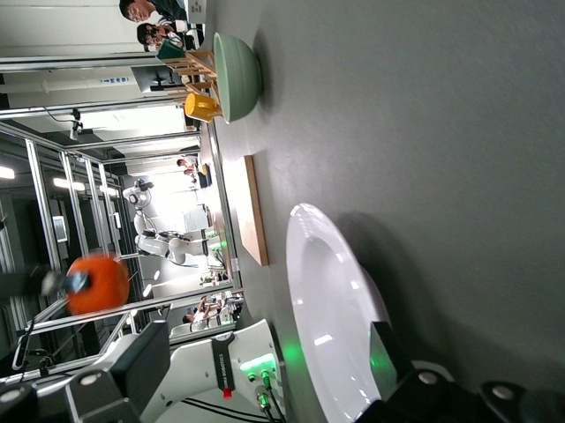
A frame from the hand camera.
Prompt: Find the distance between the surface at [210, 70] and the camera. No need to be exact.
Response: Somewhere near 976mm.

Prompt: Depth estimate for the plate at [328, 300], please. No need to be exact.
Response: Depth: 342mm.

Prompt: What's the length of the vector from the surface at [244, 51] to the surface at [463, 54]? No need to be exact.
Response: Somewhere around 398mm.

Prompt: Please tell me the depth of the surface at [463, 54] as seen from the camera. No need to be exact.
Response: The surface at [463, 54] sits about 150mm away.

Prompt: Depth of the surface at [244, 51] from the viewer? No need to be exact.
Response: I'd say 487mm.

